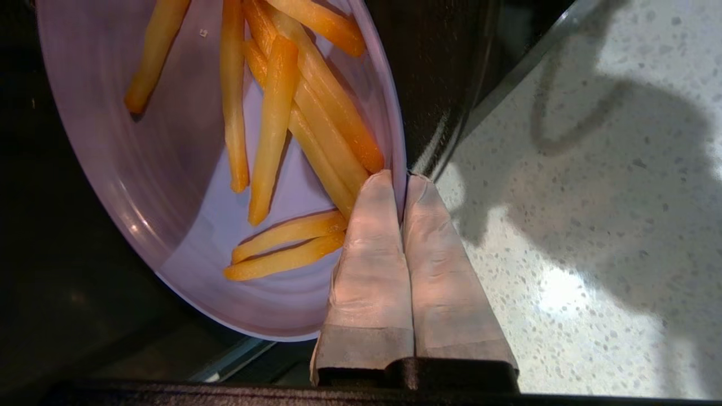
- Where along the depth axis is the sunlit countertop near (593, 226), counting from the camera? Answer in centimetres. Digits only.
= 16.9
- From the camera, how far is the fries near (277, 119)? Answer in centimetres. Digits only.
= 14.5
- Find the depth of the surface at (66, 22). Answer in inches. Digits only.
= 7.0
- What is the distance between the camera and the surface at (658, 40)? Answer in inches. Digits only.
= 5.5
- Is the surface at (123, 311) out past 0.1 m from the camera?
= Yes
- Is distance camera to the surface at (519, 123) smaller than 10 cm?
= No
